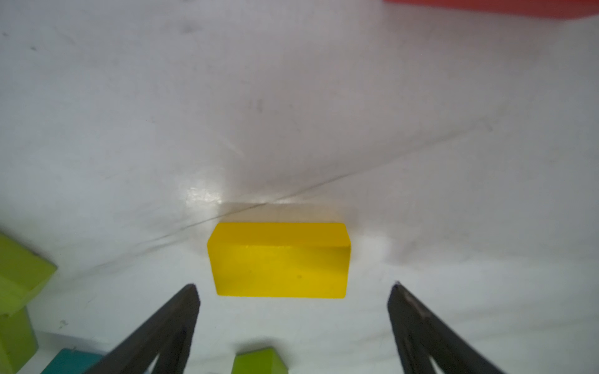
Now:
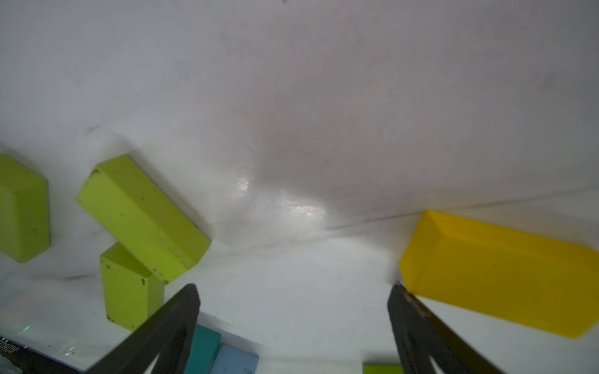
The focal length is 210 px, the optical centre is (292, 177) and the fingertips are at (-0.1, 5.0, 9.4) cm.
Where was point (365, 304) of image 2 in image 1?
[214, 301]
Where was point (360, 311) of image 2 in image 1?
[213, 308]
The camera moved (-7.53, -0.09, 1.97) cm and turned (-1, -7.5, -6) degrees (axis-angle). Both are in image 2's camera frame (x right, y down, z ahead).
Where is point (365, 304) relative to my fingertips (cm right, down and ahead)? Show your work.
Match in image 1: (214, 301)
Lens distortion: small
Corrected for the turn = (214, 301) rotated by (1, 7.5, 6) degrees = (233, 284)
Shift in x = 233 - 365 = -132 px
Pixels from centre = 233 - 292 = -59 px
Depth = (focal length * move right - pixels from centre * move ahead) / shift = (210 * (-7.53) - (-59) * 1.97) / (-132) = (-1581.3 - (-116.23)) / (-132) = -1465.07 / (-132) = 11.1 cm
Right of the camera ~ 3.9 cm
Down from the camera ~ 6.3 cm
Offset = (right, down, depth) - fingertips = (3.9, 6.3, 11.1) - (-0.1, 5.0, 9.4) = (4.0, 1.3, 1.7) cm
Between the fingers? no
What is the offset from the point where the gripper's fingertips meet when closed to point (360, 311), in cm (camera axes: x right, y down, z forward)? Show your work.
Match in image 1: (213, 308)
Lens distortion: small
Corrected for the turn = (213, 308) rotated by (1, 7.5, 6) degrees = (231, 290)
Shift in x = 231 - 360 = -129 px
Pixels from centre = 231 - 292 = -61 px
Depth = (focal length * move right - pixels from centre * move ahead) / shift = (210 * (-7.53) - (-61) * 1.97) / (-129) = (-1581.3 - (-120.17)) / (-129) = -1461.13 / (-129) = 11.3 cm
Right of the camera ~ 3.7 cm
Down from the camera ~ 6.8 cm
Offset = (right, down, depth) - fingertips = (3.7, 6.8, 11.3) - (-0.1, 5.0, 9.4) = (3.8, 1.8, 1.9) cm
Between the fingers? no
